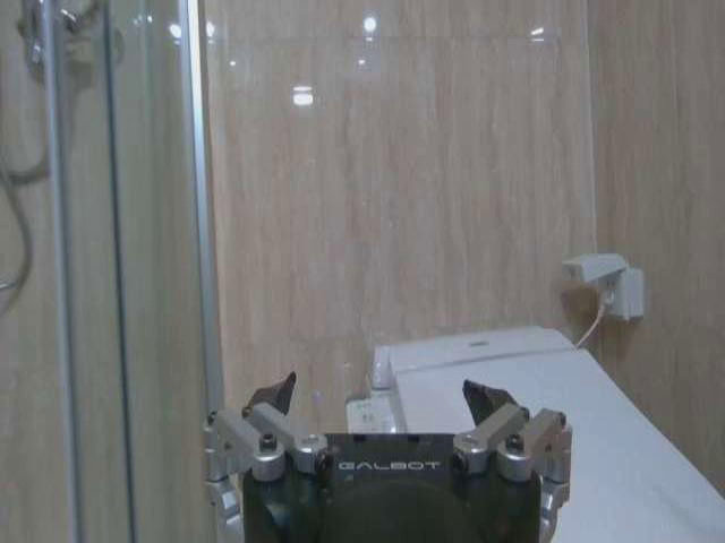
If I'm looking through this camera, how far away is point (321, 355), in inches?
Maybe 38.5in.
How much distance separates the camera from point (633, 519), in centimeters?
The camera is 43.7cm from point (633, 519).
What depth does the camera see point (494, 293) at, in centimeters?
Approximately 104.2cm.
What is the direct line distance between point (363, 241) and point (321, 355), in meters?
About 0.256m apart.
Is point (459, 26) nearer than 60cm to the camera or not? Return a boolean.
False
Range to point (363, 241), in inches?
Somewhere near 39.4in.
